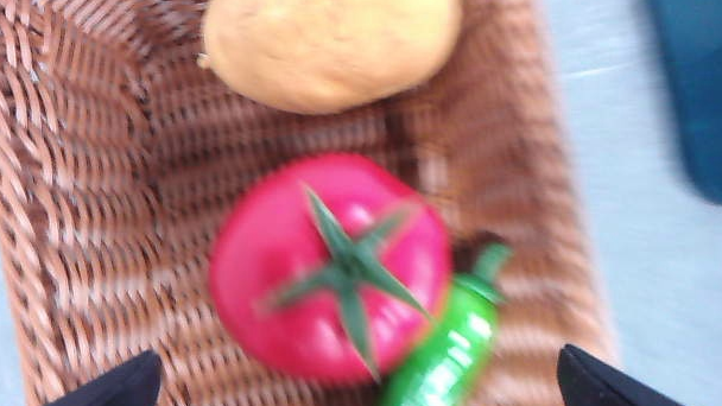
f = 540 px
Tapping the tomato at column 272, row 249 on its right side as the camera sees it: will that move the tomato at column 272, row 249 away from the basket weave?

no

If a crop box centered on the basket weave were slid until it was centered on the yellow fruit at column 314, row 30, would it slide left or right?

right

